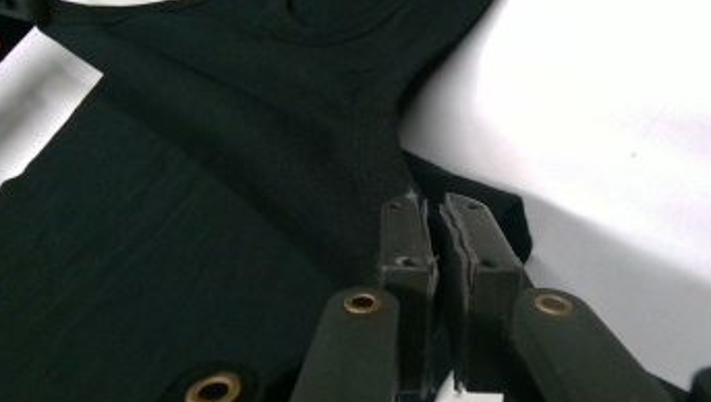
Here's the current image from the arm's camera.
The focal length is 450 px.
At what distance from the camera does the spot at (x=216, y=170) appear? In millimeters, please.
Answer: 239 millimeters
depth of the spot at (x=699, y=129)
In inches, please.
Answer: 5.4 inches
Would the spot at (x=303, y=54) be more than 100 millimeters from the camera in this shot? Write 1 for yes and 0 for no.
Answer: 1
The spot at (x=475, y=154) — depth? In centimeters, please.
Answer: 17.4 centimeters
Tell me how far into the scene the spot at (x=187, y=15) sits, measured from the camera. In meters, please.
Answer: 0.319 meters
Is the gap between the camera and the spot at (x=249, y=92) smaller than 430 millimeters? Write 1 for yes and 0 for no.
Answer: 1
